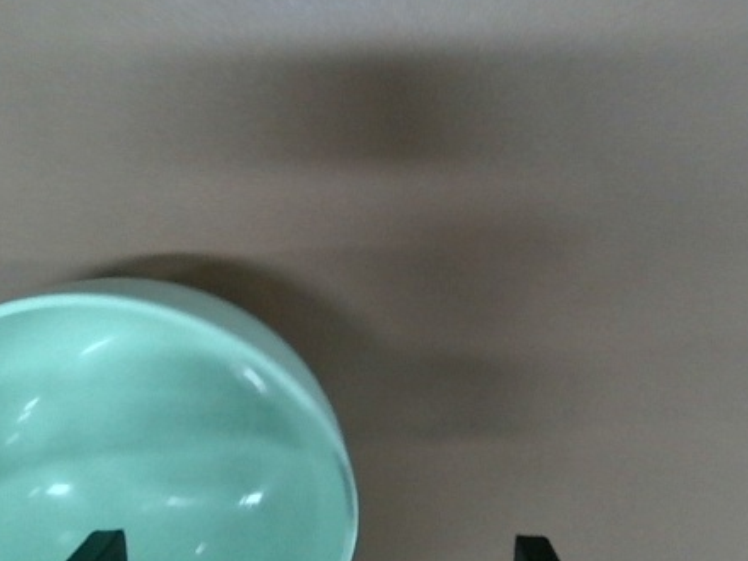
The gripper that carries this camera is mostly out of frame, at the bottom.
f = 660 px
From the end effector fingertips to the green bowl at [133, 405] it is 96 mm.
